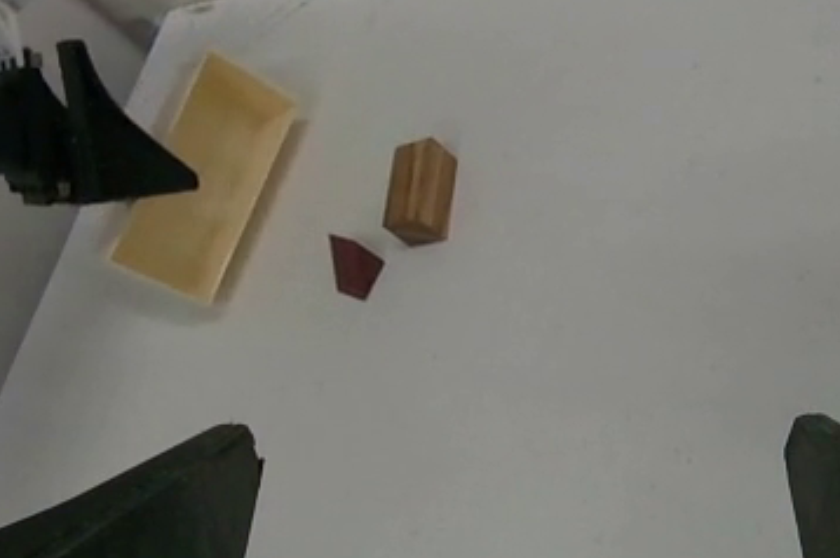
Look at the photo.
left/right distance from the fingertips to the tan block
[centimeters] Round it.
Left 7 cm
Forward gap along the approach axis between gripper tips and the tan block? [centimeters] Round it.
Roughly 34 cm
